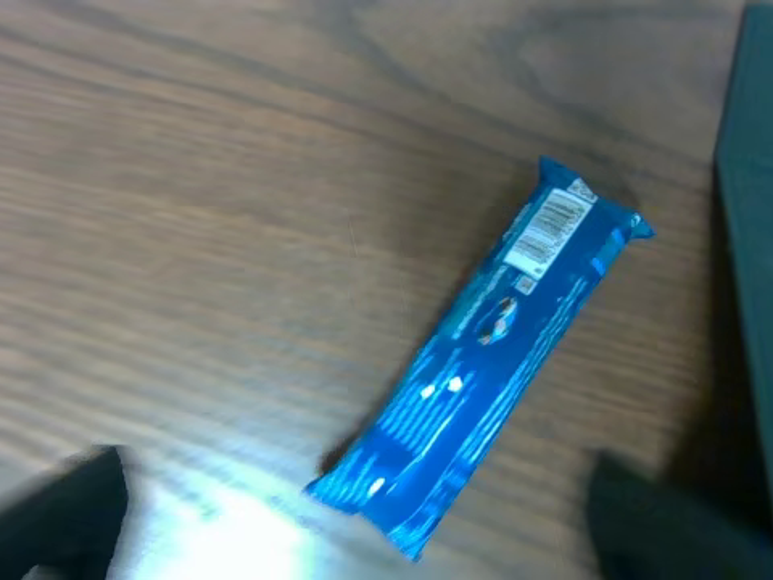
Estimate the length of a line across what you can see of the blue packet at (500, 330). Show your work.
Real size: about 15.7 cm
Opposite edges: (367, 517), (597, 196)
Apparent size = sqrt((597 - 367)^2 + (517 - 196)^2) = 395 px
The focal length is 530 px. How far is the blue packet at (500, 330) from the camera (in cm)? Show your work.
Distance = focal length * real size / apparent size = 530 * 15.7 / 395 = 21.1 cm
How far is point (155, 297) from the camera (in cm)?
25.5
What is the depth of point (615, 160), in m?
0.246
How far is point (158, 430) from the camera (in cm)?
24.8
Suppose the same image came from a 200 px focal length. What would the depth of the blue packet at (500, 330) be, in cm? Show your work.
Distance = focal length * real size / apparent size = 200 * 15.7 / 395 = 7.9 cm
